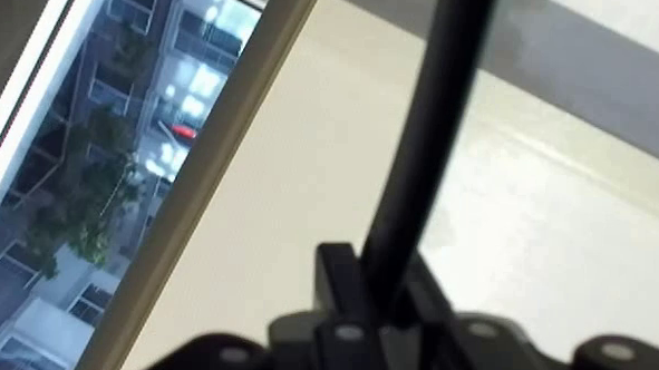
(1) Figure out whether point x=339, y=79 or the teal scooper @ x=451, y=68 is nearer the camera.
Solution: The teal scooper @ x=451, y=68
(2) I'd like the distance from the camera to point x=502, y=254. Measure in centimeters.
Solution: 79 cm
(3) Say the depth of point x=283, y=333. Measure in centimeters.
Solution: 14 cm
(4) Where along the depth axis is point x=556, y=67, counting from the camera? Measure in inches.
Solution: 31 in
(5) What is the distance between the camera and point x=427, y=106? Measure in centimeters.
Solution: 14 cm
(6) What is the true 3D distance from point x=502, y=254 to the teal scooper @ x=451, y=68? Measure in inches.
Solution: 26 in
